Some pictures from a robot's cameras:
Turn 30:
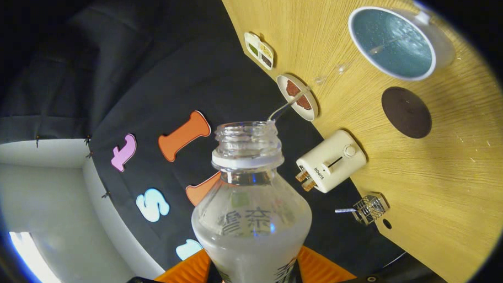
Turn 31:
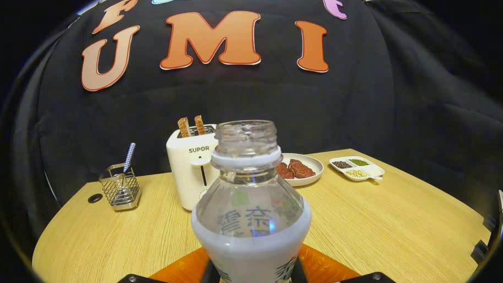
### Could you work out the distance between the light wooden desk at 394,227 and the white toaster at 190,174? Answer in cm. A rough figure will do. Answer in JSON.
{"result_cm": 40}

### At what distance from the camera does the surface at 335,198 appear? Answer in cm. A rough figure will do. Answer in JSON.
{"result_cm": 34}

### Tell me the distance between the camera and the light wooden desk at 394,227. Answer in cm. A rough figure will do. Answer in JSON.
{"result_cm": 22}

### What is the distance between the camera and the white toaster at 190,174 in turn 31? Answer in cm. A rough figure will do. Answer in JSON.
{"result_cm": 28}

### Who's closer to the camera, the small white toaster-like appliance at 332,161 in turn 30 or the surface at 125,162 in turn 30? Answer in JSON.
{"result": "small white toaster-like appliance at 332,161 in turn 30"}

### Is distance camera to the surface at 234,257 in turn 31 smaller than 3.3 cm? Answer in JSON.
{"result": false}

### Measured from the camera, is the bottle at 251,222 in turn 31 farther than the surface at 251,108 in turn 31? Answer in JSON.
{"result": false}

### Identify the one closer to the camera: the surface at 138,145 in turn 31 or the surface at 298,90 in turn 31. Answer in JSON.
{"result": "surface at 138,145 in turn 31"}

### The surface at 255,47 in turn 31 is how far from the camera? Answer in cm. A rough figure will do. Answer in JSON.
{"result_cm": 55}

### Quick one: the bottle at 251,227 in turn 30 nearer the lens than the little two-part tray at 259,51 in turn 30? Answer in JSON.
{"result": true}

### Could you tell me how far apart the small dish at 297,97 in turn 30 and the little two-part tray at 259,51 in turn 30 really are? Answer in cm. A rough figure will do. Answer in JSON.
{"result_cm": 22}

